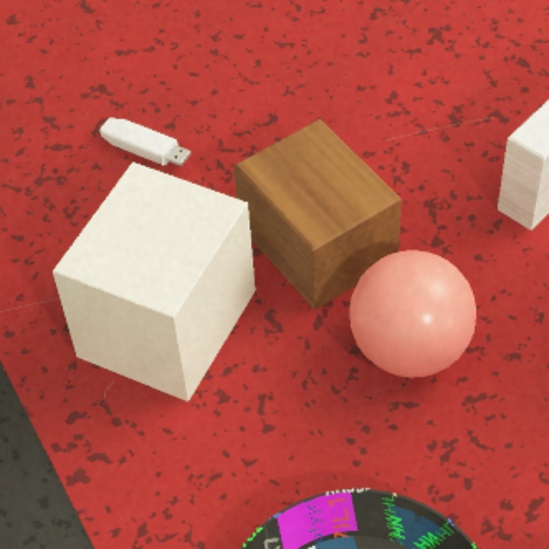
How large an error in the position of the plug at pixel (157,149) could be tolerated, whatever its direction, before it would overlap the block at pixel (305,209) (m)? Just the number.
0.04

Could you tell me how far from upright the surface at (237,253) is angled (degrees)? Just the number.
0

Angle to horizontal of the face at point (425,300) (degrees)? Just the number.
24

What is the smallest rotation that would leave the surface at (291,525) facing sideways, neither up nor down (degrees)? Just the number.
35

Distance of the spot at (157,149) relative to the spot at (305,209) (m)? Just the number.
0.09

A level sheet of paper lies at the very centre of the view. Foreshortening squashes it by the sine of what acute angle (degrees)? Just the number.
53

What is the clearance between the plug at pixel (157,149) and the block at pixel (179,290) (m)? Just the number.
0.04

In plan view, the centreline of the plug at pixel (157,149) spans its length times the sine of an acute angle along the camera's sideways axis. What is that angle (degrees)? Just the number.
58

